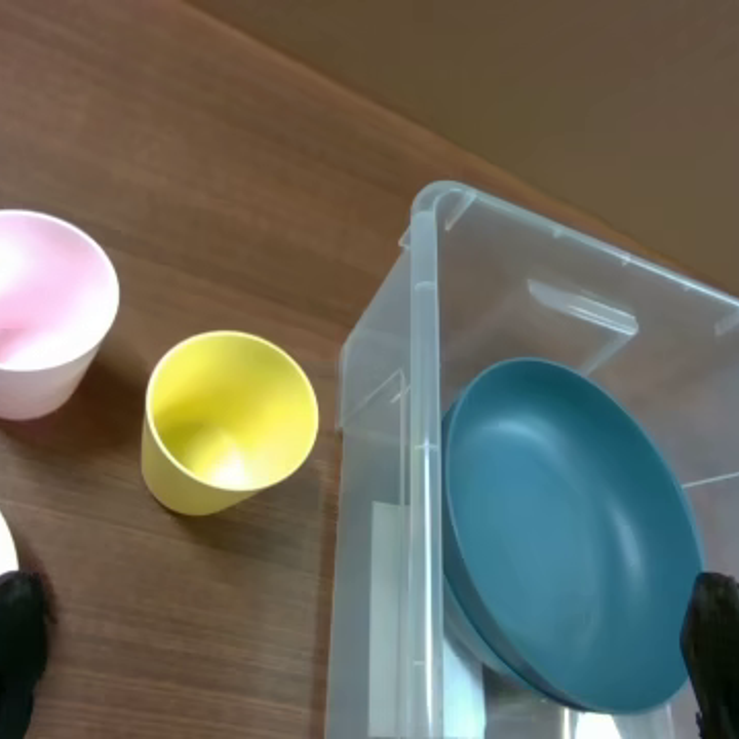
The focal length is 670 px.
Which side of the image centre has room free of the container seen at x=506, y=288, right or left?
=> left
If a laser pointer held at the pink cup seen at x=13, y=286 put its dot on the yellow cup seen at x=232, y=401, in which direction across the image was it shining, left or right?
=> right
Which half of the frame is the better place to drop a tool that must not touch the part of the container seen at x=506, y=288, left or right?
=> left
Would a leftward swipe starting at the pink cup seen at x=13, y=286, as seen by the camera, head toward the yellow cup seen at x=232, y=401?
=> no
